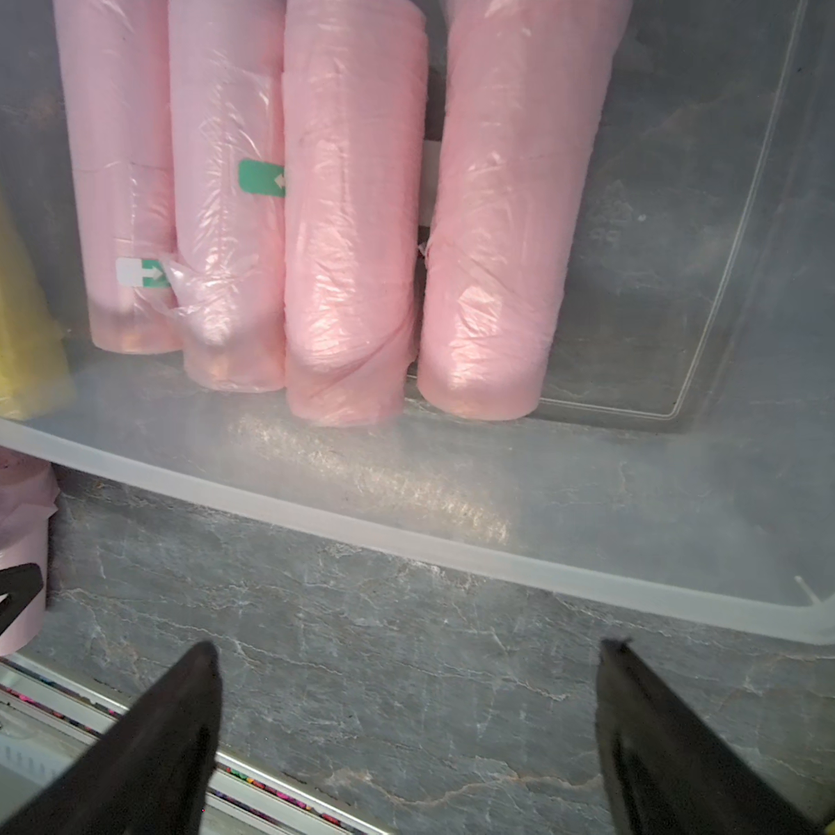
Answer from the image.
On the horizontal interval spanning the centers of the green label seen at <258, 175> and the yellow roll seen at <12, 372>, which end, left or right, is the yellow roll seen at <12, 372> at?
=> left
To get closer to the yellow roll seen at <12, 372>, which way should the gripper slide sideways in the camera's view, right or left?
=> left
From the wrist camera's view, on which side of the gripper, right or left, could another object sit while sharing the green label seen at <258, 175>'s side?
=> left
